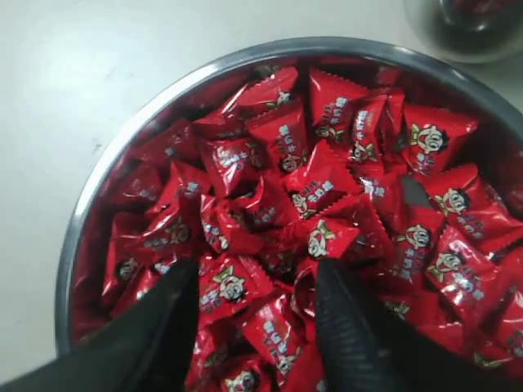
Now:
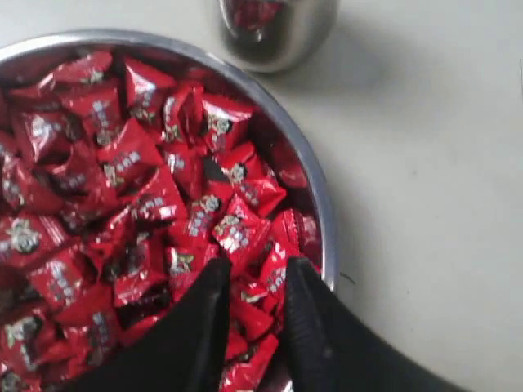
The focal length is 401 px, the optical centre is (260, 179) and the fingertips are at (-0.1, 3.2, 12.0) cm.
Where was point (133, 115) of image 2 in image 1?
[319, 134]
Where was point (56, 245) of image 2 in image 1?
[262, 292]
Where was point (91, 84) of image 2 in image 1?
[276, 106]
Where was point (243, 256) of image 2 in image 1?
[473, 308]
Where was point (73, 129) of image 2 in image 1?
[258, 155]
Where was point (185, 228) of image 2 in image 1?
[394, 270]
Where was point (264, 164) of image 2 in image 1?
[486, 185]
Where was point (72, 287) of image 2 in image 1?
[285, 343]
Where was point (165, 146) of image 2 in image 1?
[357, 168]
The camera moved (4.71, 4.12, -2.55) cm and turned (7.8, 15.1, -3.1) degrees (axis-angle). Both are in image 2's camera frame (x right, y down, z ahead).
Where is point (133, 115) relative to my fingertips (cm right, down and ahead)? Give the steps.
In image 1: (319, 134)
Lens distortion: small
Corrected for the turn = (319, 134) rotated by (-7.8, -15.1, 3.1) degrees = (213, 190)
Shift in x = 213 − 133 = 80 px
Pixels from centre = 213 − 260 = -47 px
Depth = (focal length × move right − pixels from centre × move ahead) ÷ shift = (401 × 4.71 − (-47) × (-2.55)) ÷ 80 = (1888.71 − 119.85) ÷ 80 = 1768.86 ÷ 80 = 22.1 cm
Right of the camera = (x − centre x) × depth ÷ focal length = (133 − 260) × 22.1 ÷ 401 = -7.0 cm
Down from the camera = (y − centre y) × depth ÷ focal length = (115 − 179) × 22.1 ÷ 401 = -3.5 cm
From the fingertips = (right, down, depth) − fingertips = (-7.0, -3.5, 22.1) − (-0.1, 3.2, 12.0) = (-6.9, -6.7, 10.1) cm
Between the fingers? no
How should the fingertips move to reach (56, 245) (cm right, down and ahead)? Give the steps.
In image 1: (262, 292)
Lens distortion: small
Corrected for the turn = (262, 292) rotated by (-7.8, -15.1, 3.1) degrees = (143, 356)
Shift in y = 356 − 245 = 111 px
Pixels from centre = 356 − 179 = 177 px
Depth = (focal length × move down − pixels from centre × move ahead) ÷ shift = (401 × 4.12 − 177 × (-2.55)) ÷ 111 = (1652.12 − (-451.35)) ÷ 111 = 2103.47 ÷ 111 = 19.0 cm
Right of the camera = (x − centre x) × depth ÷ focal length = (56 − 260) × 19.0 ÷ 401 = -9.7 cm
Down from the camera = (y − centre y) × depth ÷ focal length = (245 − 179) × 19.0 ÷ 401 = 3.1 cm
From the fingertips = (right, down, depth) − fingertips = (-9.7, 3.1, 19.0) − (-0.1, 3.2, 12.0) = (-9.6, -0.1, 7.0) cm
Between the fingers? no
